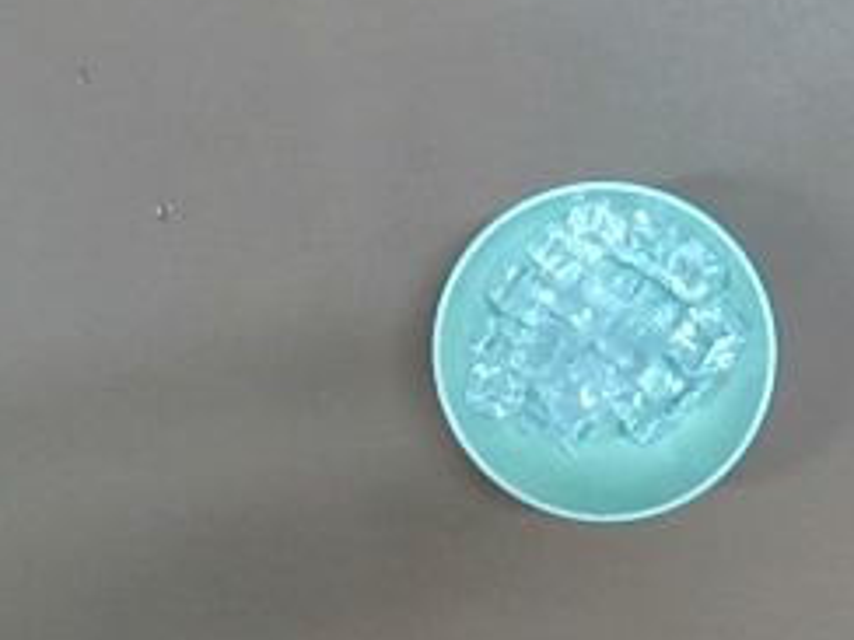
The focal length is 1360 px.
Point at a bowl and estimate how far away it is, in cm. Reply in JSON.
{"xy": [495, 442], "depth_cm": 54.9}
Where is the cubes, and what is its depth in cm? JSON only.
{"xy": [603, 330], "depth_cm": 55.4}
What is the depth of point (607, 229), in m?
0.55
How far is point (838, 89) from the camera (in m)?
0.57
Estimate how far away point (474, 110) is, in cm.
57.8
